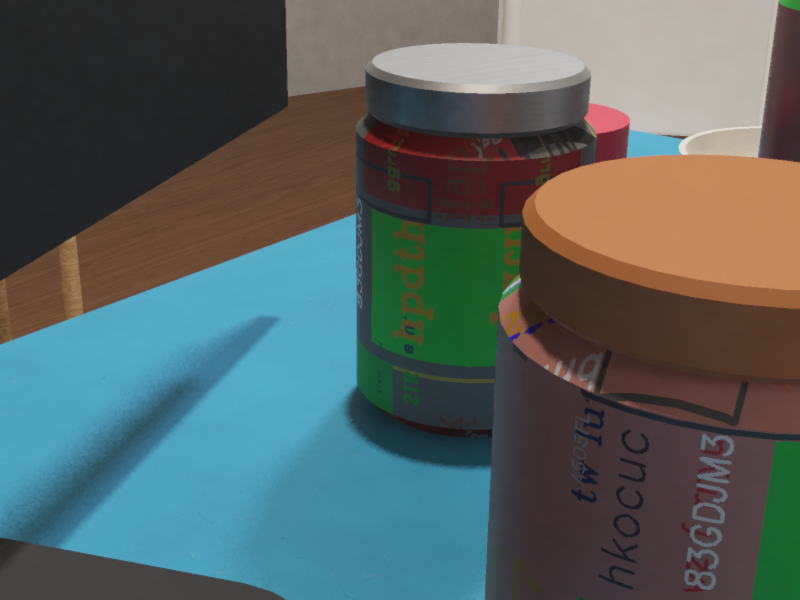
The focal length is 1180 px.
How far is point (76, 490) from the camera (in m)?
0.33
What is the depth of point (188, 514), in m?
0.32
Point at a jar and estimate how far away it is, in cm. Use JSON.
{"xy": [452, 215], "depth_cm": 32.9}
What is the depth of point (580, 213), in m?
0.20
